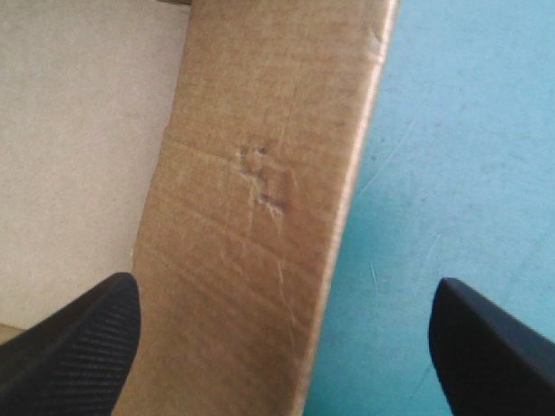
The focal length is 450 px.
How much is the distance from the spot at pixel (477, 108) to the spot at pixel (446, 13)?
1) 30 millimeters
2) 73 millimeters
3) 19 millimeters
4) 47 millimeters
4

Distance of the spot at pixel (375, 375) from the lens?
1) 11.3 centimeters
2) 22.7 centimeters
2

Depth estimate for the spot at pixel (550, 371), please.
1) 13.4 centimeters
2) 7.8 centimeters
2

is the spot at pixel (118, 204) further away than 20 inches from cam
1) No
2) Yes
1

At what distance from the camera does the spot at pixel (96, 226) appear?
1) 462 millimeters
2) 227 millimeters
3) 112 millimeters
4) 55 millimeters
2

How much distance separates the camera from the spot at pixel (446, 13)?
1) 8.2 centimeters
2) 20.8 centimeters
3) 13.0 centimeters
2

